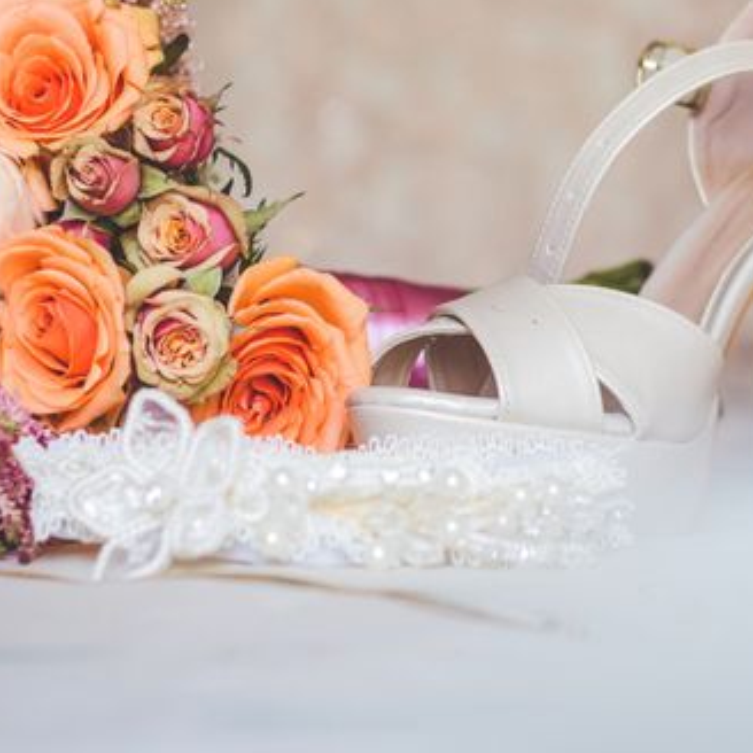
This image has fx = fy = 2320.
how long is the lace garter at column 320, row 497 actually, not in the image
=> 0.163 m
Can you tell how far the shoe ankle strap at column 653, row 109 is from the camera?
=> 0.795 m
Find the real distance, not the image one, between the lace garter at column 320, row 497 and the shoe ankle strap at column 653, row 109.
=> 0.224 m
